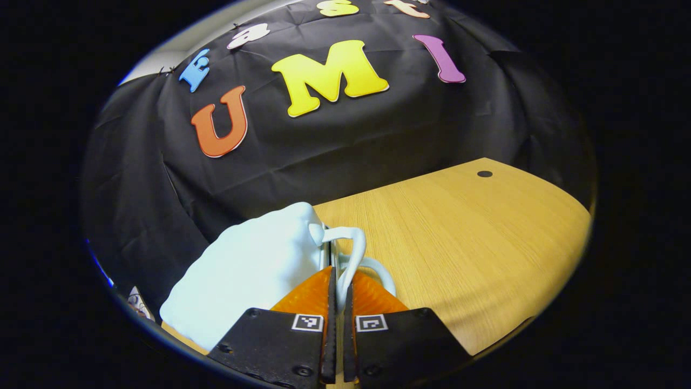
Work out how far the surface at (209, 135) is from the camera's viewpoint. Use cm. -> 49.6 centimeters
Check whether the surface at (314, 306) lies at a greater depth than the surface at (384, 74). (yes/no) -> No
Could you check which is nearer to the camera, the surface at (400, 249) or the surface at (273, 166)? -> The surface at (400, 249)
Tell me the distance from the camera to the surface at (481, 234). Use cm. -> 21.9 centimeters
